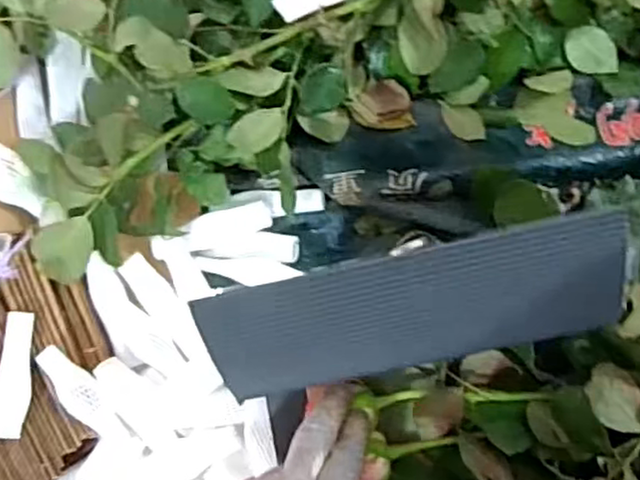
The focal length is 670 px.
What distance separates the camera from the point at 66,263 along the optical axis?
48.2 cm

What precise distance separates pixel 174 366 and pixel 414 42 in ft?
0.958

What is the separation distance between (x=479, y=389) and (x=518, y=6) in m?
0.287

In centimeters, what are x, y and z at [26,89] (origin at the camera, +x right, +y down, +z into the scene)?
(-23.4, -11.8, 56.2)

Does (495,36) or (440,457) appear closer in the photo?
(440,457)

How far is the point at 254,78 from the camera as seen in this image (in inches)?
19.28

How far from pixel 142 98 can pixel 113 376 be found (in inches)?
7.86

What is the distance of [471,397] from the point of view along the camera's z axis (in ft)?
1.339

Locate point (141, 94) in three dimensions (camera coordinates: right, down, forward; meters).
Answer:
(-0.125, -0.100, 0.491)

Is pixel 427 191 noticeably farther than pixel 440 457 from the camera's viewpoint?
Yes

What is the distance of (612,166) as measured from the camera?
1.612 ft

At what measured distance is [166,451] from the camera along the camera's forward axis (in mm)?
506

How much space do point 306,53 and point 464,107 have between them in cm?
12.1

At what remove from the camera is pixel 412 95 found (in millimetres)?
503

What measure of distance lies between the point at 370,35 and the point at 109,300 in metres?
0.277

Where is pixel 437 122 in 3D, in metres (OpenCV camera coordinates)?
(0.088, -0.085, 0.505)

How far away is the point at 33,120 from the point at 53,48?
5.9cm

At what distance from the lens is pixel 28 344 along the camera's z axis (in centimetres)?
50.1

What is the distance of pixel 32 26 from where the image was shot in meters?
0.544

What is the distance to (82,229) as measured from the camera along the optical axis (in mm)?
486
